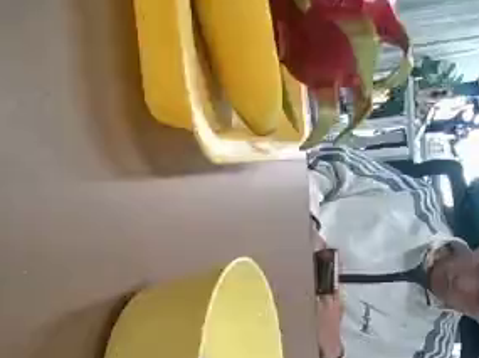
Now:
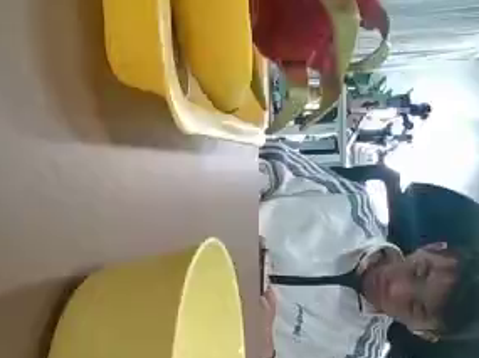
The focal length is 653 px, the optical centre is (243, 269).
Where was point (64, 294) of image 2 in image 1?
[115, 310]
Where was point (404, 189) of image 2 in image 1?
[468, 182]
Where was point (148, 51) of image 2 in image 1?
[178, 98]
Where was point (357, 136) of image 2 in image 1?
[426, 127]
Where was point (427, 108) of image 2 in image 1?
out of view
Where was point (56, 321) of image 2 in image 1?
[109, 333]
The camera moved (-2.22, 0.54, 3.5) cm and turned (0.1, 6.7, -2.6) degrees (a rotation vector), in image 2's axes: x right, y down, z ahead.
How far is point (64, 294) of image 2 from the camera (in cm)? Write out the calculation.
Match in image 1: (115, 310)
Lens distortion: small
Corrected for the turn = (115, 310) rotated by (-0.1, -6.7, 2.6) degrees = (32, 305)
Disparity in x = 32 - 64 = -32 px
Pixels from centre = 32 - 243 = -211 px
Depth = (focal length * move right - pixels from centre * move ahead) / disparity = (653 * (-2.22) - (-211) * 3.5) / (-32) = (-1449.66 - (-738.5)) / (-32) = -711.16 / (-32) = 22.2 cm
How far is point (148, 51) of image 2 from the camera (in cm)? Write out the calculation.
Match in image 1: (178, 98)
Lens distortion: small
Corrected for the turn = (178, 98) rotated by (-0.1, -6.7, 2.6) degrees = (108, 92)
Disparity in y = 92 - 51 = 41 px
Pixels from centre = 92 - 269 = -177 px
Depth = (focal length * move down - pixels from centre * move ahead) / disparity = (653 * 0.54 - (-177) * 3.5) / 41 = (352.62 - (-619.5)) / 41 = 972.12 / 41 = 23.7 cm
